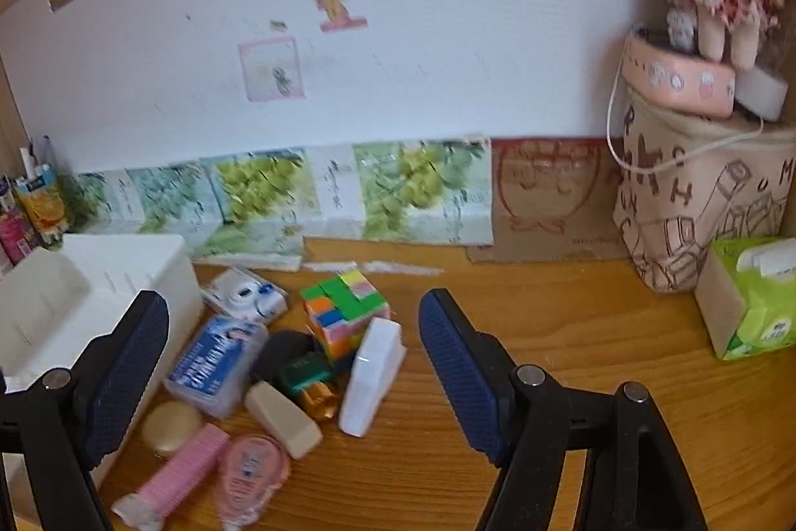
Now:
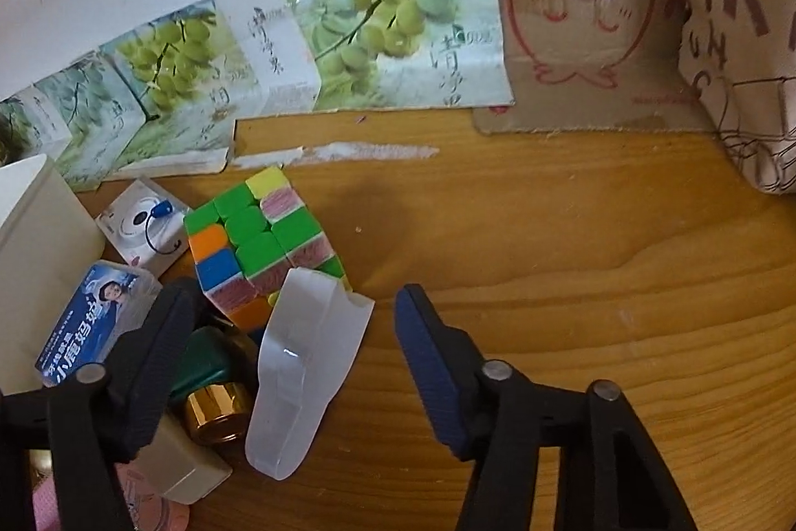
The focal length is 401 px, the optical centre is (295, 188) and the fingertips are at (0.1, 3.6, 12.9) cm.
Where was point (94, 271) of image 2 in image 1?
[216, 321]
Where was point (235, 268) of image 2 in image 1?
[339, 318]
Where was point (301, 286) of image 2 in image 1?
[382, 326]
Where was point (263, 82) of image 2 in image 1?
[324, 212]
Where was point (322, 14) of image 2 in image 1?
[377, 173]
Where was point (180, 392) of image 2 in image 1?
[300, 386]
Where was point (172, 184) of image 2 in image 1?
[263, 274]
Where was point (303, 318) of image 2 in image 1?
[382, 342]
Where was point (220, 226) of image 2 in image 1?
[326, 297]
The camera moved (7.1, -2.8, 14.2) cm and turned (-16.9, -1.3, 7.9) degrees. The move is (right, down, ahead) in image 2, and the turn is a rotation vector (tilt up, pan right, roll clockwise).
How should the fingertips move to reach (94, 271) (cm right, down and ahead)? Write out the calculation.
Match in image 1: (216, 321)
Lens distortion: too large to triangulate
Estimated depth ≈ 22.2 cm
Right of the camera ≈ -12.5 cm
Down from the camera ≈ 5.1 cm
Offset = (right, down, depth) - fingertips = (-12.5, 5.1, 22.2) - (0.1, 3.6, 12.9) = (-12.6, 1.5, 9.3) cm
Between the fingers? no
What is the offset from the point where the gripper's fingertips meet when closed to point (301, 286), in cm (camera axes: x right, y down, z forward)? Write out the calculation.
Match in image 1: (382, 326)
Lens distortion: too large to triangulate
Estimated depth ≈ 13.6 cm
Right of the camera = (x - centre x) * depth / focal length = (301 - 295) * 13.6 / 401 = 0.2 cm
Down from the camera = (y - centre y) * depth / focal length = (286 - 188) * 13.6 / 401 = 3.3 cm
Offset = (right, down, depth) - fingertips = (0.2, 3.3, 13.6) - (0.1, 3.6, 12.9) = (0.1, -0.3, 0.7) cm
Between the fingers? maybe
